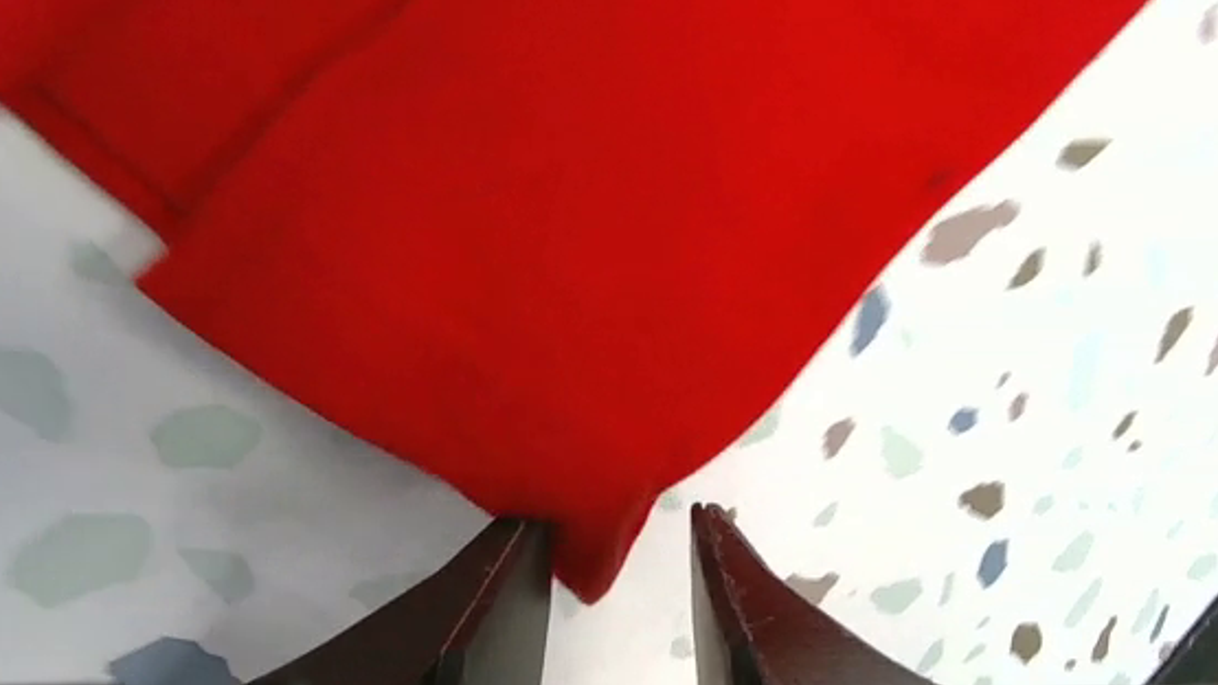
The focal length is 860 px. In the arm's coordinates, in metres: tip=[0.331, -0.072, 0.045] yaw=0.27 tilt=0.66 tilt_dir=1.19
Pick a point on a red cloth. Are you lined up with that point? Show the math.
Red cloth: pixel (523, 148)
Spot straight below the gripper: (573, 465)
Error right in the image ≈ -0.007 m
Error up in the image ≈ 0.060 m
Image right, in the arm's axes = (cos(yaw), sin(yaw)) = (cos(0.27), sin(0.27)) = (0.964, 0.267)
Image up, in the arm's axes = (-sin(yaw), cos(yaw)) = (-0.267, 0.964)
Move = error right × image right + error up × image up = -0.007 × (0.964, 0.267) + 0.060 × (-0.267, 0.964) = (-0.023, 0.056) m
New position = tip + move = (0.331, -0.072) + (-0.023, 0.056) = (0.308, -0.016) m
Length of the move = √((-0.023)² + 0.056²) = 0.061 m
Lined up (within 0.02 m)? 0.061 ≥ 0.02, so no
